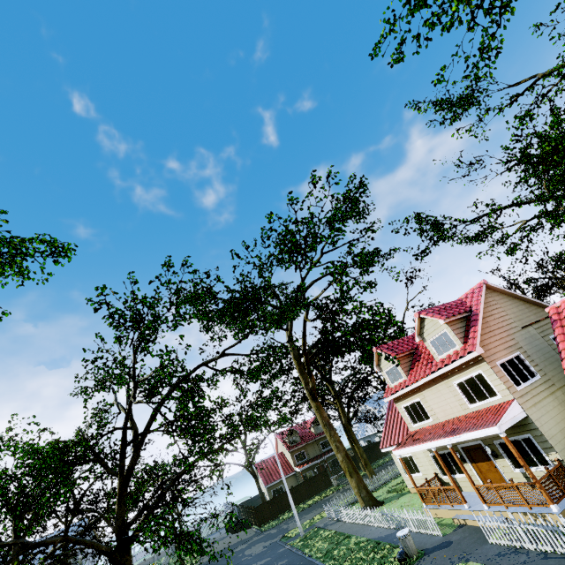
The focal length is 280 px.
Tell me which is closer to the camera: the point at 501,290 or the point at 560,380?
the point at 560,380

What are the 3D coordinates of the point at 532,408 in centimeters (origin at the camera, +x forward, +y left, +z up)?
(1265, -1121, -563)

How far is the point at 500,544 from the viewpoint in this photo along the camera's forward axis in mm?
10977

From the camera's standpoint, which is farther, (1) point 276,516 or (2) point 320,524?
(1) point 276,516

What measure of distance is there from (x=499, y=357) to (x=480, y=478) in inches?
267

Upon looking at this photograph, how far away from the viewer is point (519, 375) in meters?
13.7

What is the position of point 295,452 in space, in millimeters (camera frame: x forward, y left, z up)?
(46562, -2110, -28010)

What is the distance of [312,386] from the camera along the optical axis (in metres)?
26.9

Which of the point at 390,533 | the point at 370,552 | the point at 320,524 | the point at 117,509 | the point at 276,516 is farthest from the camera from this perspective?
the point at 276,516

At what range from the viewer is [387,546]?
590 inches

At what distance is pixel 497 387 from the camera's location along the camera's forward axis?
13.3m

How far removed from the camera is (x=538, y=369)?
46.3 feet

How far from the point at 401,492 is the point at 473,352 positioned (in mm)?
16464

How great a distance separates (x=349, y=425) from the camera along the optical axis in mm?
32875

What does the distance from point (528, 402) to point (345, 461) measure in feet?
51.1

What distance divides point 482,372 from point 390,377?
675 centimetres

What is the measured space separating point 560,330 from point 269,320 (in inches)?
525

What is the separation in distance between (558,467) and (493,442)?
2660 mm

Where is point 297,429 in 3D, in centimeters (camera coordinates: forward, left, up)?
(5128, -280, -2668)

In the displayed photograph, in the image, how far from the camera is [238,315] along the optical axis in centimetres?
2762

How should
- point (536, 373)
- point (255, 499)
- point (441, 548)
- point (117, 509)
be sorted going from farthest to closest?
point (255, 499)
point (536, 373)
point (441, 548)
point (117, 509)

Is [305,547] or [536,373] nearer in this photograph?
[536,373]

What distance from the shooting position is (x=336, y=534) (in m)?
20.2
